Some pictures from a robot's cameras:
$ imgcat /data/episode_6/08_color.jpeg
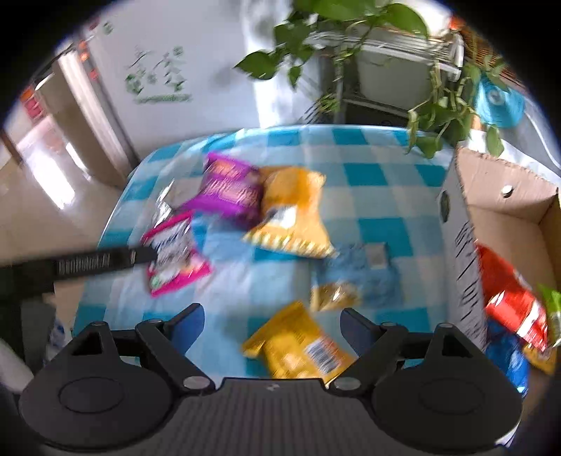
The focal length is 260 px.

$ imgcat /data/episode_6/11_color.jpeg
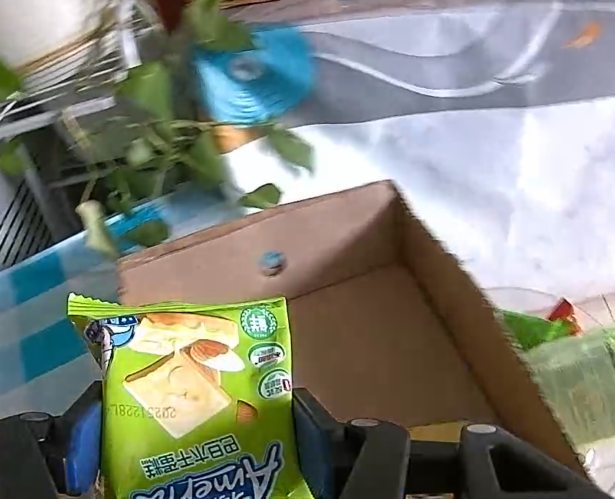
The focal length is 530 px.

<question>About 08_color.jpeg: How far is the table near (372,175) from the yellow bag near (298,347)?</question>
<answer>248 millimetres</answer>
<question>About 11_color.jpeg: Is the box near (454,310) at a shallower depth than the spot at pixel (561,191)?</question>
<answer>yep</answer>
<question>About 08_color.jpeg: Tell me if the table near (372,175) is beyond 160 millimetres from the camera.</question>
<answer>yep</answer>
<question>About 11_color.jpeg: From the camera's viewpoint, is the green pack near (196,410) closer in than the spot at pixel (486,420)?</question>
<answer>yep</answer>
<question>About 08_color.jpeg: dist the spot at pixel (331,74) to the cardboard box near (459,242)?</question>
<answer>524 millimetres</answer>
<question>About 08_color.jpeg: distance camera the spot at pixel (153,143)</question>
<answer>642 millimetres</answer>
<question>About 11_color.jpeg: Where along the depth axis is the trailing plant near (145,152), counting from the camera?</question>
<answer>422 millimetres</answer>
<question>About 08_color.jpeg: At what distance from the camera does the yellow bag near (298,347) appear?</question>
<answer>191 millimetres</answer>
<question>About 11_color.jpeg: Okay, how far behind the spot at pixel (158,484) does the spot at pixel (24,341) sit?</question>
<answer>292 millimetres</answer>
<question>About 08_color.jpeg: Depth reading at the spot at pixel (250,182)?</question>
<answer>281 millimetres</answer>
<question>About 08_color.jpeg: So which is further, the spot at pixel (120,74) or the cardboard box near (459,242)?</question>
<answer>the spot at pixel (120,74)</answer>
